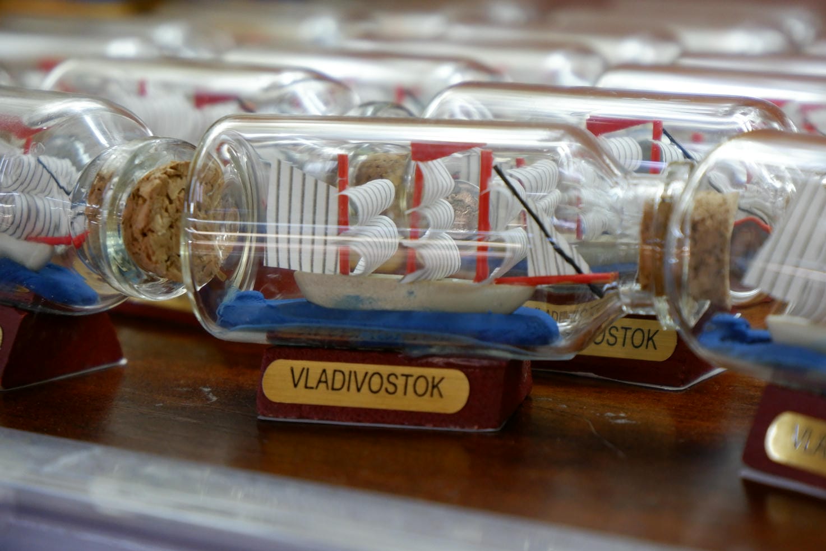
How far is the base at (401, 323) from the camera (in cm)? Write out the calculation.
Edges: (218, 308), (559, 329)
Actual size ≈ 6.9 cm
Apparent size = √((559 - 218)² + (329 - 308)²) = 342 px
Focal length ≈ 1940 px
Depth = focal length · actual size / apparent size = 1940 · 6.9 / 342 = 39.1 cm
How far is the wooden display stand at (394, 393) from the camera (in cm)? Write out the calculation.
Edges: (259, 380), (526, 397)
Actual size ≈ 5.5 cm
Apparent size = √((526 - 259)² + (397 - 380)²) = 268 px
Depth = focal length · actual size / apparent size = 1940 · 5.5 / 268 = 39.8 cm
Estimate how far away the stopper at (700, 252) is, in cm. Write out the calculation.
Edges: (701, 190), (701, 300)
Actual size ≈ 2.1 cm
Apparent size = 300 - 190 = 110 px
Depth = focal length · actual size / apparent size = 1940 · 2.1 / 110 = 37.0 cm
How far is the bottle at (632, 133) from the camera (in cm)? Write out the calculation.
Edges: (428, 106), (793, 131)
Actual size ≈ 8.3 cm
Apparent size = √((793 - 428)² + (131 - 106)²) = 366 px
Depth = focal length · actual size / apparent size = 1940 · 8.3 / 366 = 44.0 cm
